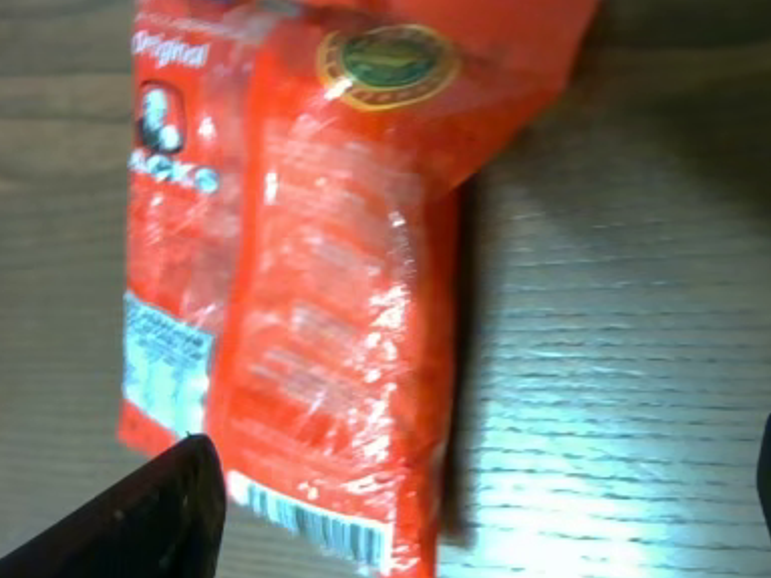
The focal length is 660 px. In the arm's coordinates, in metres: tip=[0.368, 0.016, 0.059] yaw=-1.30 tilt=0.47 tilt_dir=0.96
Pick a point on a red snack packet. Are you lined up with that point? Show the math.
Red snack packet: at (353, 53)
Going straight down, the gripper lands at: (563, 366)
Offset right in the picture ~ -0.037 m
Offset up in the picture ~ 0.071 m
Picture right, in the arm's axes = (cos(yaw), sin(yaw)) = (cos(-1.30), sin(-1.30)) = (0.267, -0.964)
Picture up, in the arm's axes = (-sin(yaw), cos(yaw)) = (0.964, 0.267)
Move = offset right * picture right + offset up * picture up = -0.037 * (0.267, -0.964) + 0.071 * (0.964, 0.267) = (0.059, 0.055) m
New position = tip + move = (0.368, 0.016) + (0.059, 0.055) = (0.427, 0.071) m
Distance to move = sqrt(0.059**2 + 0.055**2) = 0.081 m
Lined up (within 0.02 m)? 0.081 >= 0.02, so no
